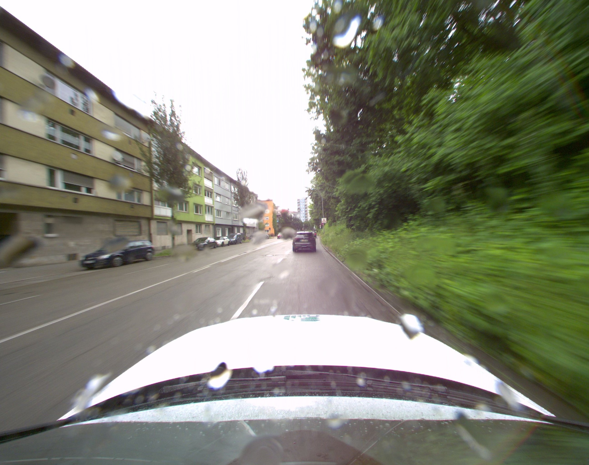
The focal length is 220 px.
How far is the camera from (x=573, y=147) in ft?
16.3

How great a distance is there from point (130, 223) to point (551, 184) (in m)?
25.5

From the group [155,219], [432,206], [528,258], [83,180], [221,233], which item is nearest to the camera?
[528,258]

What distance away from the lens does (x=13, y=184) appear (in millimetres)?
11615

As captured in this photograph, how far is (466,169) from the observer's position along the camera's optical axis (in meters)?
5.81

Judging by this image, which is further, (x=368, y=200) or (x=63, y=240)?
(x=63, y=240)

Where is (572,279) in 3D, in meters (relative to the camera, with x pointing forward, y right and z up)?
(2.19, 2.72, -0.47)

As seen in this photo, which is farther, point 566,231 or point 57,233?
point 57,233

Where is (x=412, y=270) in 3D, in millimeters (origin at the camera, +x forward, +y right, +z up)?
(4190, 2172, -744)

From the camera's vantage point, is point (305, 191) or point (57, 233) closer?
point (57, 233)

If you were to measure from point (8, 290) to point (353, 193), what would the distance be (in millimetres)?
13181

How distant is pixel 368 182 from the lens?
1096cm

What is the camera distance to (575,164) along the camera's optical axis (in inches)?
163

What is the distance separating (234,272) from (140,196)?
18.8 m

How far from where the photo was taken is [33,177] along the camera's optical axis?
12.5m

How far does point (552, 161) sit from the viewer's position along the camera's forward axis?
462 centimetres

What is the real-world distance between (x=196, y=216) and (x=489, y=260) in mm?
33057

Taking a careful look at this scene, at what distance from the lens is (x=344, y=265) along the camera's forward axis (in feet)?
30.4

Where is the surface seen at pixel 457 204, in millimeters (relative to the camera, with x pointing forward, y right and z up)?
(6653, 4789, 781)

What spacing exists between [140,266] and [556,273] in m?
14.7

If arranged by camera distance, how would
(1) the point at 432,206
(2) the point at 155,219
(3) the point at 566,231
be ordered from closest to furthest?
1. (3) the point at 566,231
2. (1) the point at 432,206
3. (2) the point at 155,219

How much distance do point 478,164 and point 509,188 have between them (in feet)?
3.50

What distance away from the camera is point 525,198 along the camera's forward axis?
4465 mm
